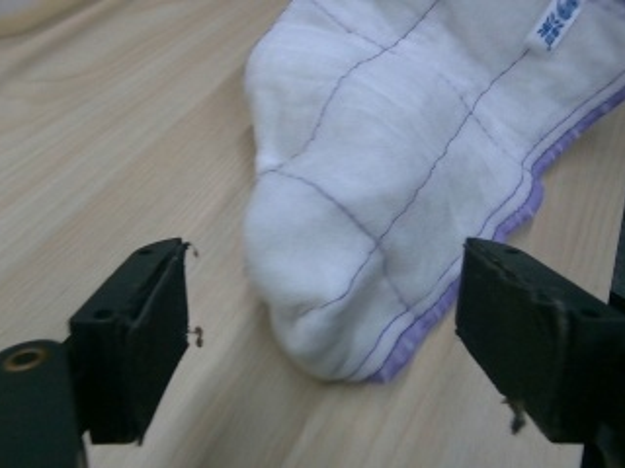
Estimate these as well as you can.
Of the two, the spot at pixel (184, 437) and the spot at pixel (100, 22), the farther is the spot at pixel (100, 22).
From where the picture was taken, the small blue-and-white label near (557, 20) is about 185 millimetres away.
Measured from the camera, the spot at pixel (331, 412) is 131 millimetres away.
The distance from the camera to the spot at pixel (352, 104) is 148 millimetres.
